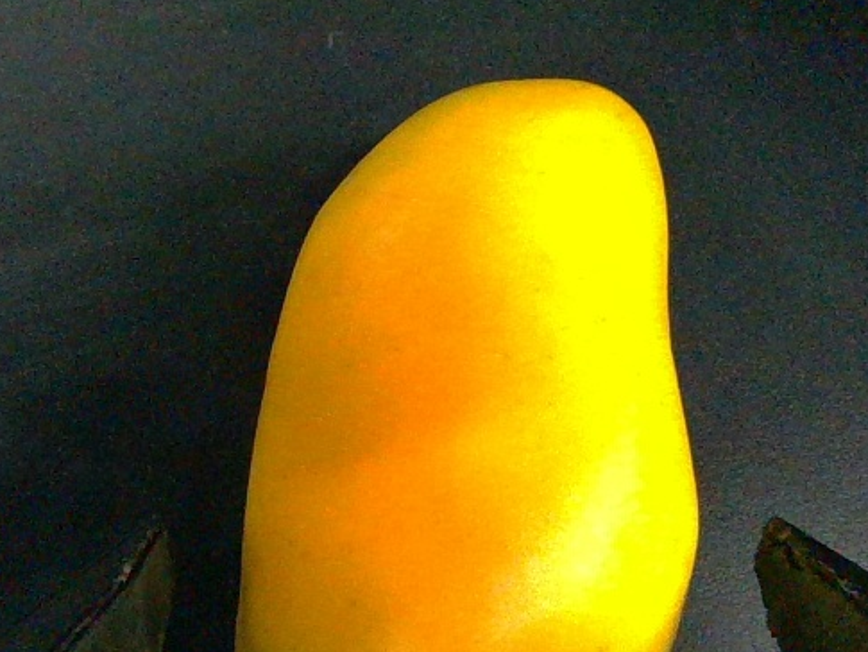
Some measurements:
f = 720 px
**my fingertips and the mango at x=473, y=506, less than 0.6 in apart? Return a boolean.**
false

